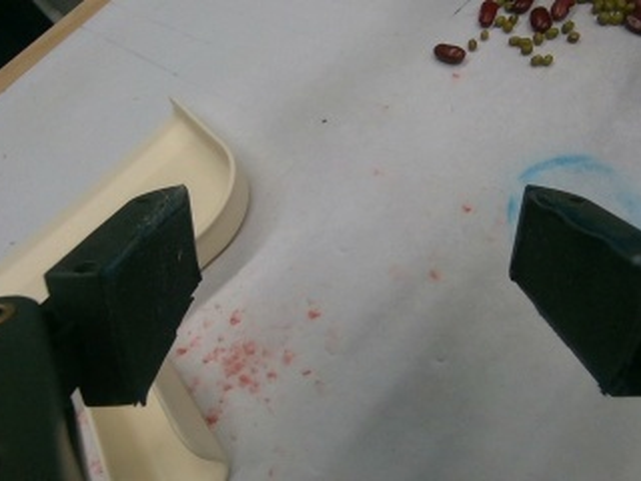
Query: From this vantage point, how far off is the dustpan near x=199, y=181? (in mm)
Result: 214 mm
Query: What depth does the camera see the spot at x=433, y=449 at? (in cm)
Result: 12.7 cm
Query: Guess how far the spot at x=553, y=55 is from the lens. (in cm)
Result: 18.2 cm
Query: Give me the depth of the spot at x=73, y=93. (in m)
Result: 0.306 m
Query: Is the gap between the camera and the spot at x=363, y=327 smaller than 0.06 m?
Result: No
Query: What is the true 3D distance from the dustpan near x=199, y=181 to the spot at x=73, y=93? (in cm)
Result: 16.3 cm
